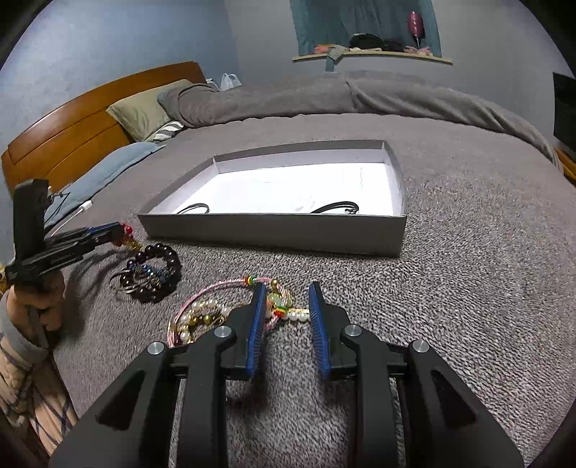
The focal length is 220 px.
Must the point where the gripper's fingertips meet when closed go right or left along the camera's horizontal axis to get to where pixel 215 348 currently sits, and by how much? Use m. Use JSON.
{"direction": "left", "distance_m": 0.025}

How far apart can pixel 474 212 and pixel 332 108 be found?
2.053 ft

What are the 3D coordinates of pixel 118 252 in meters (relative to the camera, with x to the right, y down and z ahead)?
(-0.228, 0.022, 0.242)

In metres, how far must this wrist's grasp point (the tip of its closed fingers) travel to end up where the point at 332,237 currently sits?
0.057

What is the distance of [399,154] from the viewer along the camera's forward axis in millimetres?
309

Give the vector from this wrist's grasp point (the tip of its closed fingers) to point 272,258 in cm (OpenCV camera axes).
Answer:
(-1.1, -1.9, 4.8)

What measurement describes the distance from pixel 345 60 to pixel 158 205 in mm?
2276

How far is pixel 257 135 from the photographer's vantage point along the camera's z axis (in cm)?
56.8

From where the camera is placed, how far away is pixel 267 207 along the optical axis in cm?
24.7

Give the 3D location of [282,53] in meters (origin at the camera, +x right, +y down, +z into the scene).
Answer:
(-0.030, -1.930, 1.745)

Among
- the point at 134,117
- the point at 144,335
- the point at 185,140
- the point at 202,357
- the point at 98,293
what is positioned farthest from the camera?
the point at 134,117

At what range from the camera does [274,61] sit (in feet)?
6.031

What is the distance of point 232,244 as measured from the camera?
0.662ft

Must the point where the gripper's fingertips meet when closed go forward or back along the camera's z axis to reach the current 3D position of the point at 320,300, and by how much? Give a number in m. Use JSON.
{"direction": "back", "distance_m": 0.028}

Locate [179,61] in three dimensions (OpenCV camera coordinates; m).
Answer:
(-0.908, -1.508, 1.298)

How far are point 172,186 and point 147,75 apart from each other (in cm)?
158.8

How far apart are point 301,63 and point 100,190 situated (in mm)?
2163

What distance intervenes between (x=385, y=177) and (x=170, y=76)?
1.849 m

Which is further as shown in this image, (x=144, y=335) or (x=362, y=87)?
(x=362, y=87)

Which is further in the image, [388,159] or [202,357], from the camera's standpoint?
[388,159]

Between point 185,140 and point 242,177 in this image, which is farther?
point 185,140

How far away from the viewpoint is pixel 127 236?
0.228m

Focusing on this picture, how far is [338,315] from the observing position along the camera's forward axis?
9.1 cm

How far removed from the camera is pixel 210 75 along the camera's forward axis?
164.0 cm

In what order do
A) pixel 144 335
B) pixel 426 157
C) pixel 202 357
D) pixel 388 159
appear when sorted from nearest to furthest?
pixel 202 357
pixel 144 335
pixel 388 159
pixel 426 157

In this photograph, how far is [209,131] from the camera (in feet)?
2.661

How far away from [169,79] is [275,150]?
5.464ft
